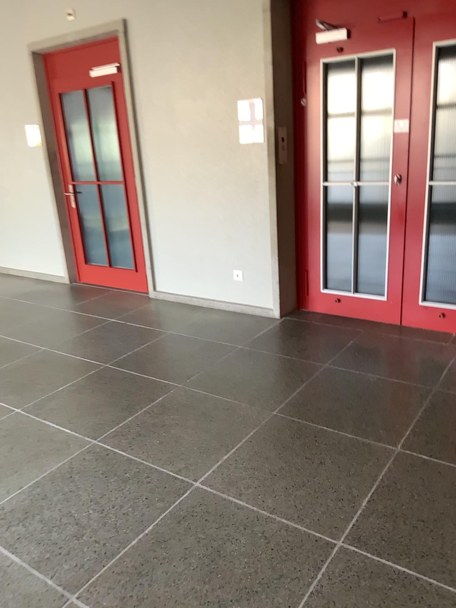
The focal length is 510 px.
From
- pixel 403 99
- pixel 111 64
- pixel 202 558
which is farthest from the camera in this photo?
pixel 111 64

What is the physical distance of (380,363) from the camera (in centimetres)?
326

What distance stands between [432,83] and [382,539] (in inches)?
110

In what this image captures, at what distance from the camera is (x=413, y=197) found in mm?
3559

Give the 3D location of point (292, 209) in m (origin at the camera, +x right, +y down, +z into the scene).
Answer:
(0.51, -0.75, 4.10)

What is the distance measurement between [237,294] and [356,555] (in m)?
2.83

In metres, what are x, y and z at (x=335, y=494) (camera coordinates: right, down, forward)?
(0.44, 0.80, 2.12)

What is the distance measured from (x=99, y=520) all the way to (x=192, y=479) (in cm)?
43

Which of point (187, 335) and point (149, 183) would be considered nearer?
point (187, 335)

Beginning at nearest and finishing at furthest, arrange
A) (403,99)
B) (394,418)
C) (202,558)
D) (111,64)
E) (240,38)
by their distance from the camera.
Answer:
1. (202,558)
2. (394,418)
3. (403,99)
4. (240,38)
5. (111,64)

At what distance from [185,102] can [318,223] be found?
1477 mm

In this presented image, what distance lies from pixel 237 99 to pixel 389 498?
119 inches

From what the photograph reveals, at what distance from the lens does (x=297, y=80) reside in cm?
379

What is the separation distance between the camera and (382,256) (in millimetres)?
3871

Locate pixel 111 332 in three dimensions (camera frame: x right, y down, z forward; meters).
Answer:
(-0.95, 0.25, 4.12)

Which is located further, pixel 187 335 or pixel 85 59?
pixel 85 59

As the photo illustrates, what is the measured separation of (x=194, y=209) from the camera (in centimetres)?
443

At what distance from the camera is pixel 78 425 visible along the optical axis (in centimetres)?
278

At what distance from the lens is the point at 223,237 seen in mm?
4344

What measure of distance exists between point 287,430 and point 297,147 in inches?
90.5

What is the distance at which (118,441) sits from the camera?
8.55 feet

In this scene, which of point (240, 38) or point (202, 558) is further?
point (240, 38)

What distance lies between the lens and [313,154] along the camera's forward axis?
391 cm
